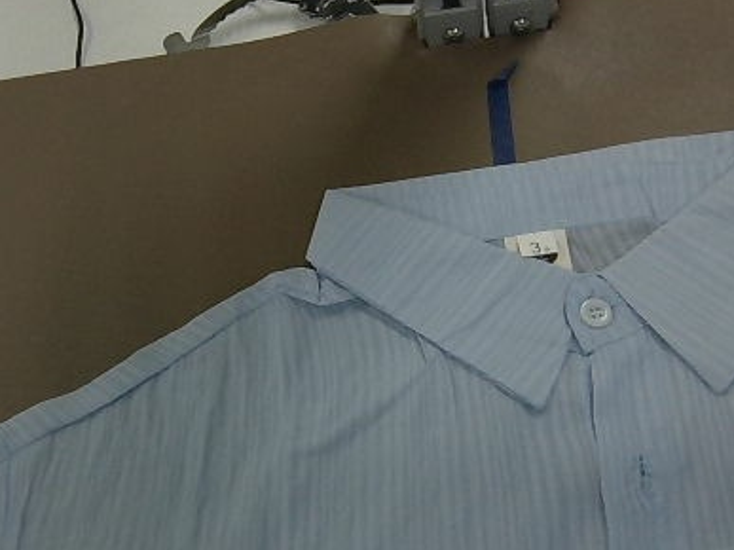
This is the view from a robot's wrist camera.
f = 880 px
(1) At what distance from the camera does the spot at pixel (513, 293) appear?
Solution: About 37 cm.
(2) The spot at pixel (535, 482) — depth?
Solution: About 33 cm.
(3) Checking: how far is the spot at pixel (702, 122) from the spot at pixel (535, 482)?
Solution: About 19 cm.
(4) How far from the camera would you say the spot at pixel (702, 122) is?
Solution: About 40 cm.
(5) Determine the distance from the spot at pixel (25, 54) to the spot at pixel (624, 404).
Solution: About 55 cm.
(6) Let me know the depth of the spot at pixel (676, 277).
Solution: About 36 cm.
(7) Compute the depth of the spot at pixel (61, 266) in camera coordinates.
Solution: About 42 cm.
